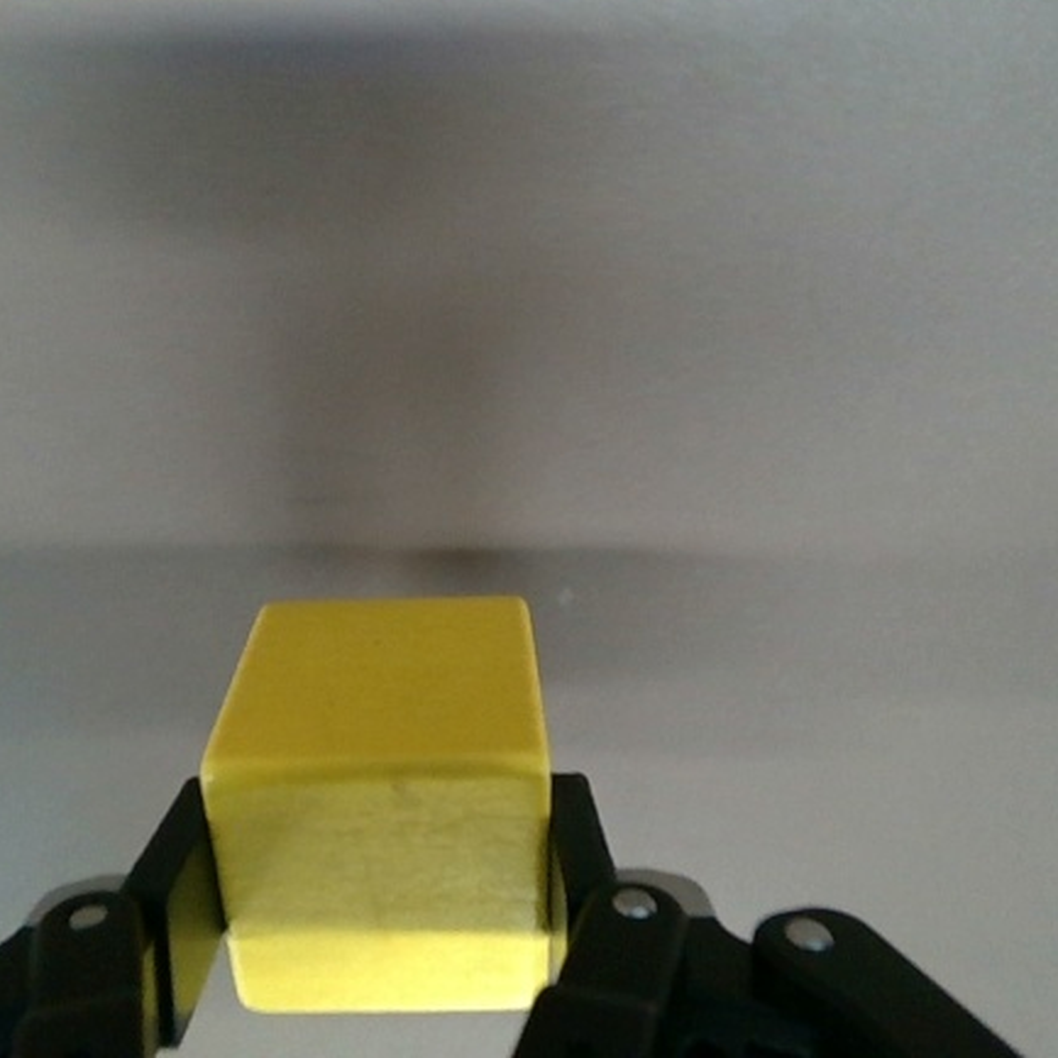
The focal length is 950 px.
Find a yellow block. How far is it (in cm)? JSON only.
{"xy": [379, 758], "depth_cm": 13.0}
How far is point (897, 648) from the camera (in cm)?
19.1
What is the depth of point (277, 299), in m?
0.167
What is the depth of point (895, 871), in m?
0.218
